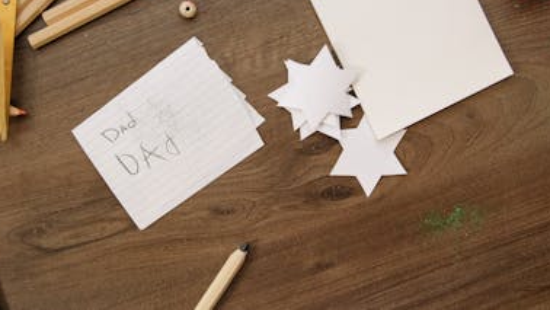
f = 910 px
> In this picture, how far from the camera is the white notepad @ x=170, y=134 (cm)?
58.1 cm.
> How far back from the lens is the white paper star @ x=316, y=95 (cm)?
57.8 cm.
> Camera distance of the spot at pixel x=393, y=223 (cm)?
58.2 cm.
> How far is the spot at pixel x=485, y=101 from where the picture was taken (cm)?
58.7 cm.
